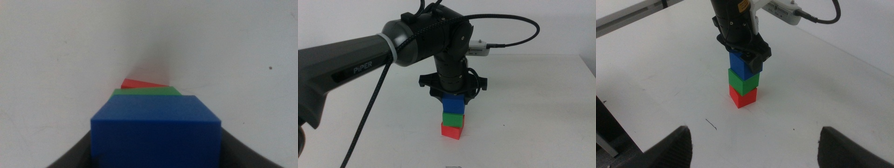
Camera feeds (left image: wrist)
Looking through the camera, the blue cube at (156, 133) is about 8.8 cm away.
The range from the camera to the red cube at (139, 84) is 23.2 cm.
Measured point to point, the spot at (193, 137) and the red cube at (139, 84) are 14.7 cm apart.
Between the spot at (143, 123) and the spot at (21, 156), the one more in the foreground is the spot at (143, 123).
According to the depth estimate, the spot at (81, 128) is 23.9 cm from the camera.
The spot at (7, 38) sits 21.9 cm from the camera.
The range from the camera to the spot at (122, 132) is 8.8 cm.
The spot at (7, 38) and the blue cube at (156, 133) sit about 21.0 cm from each other.
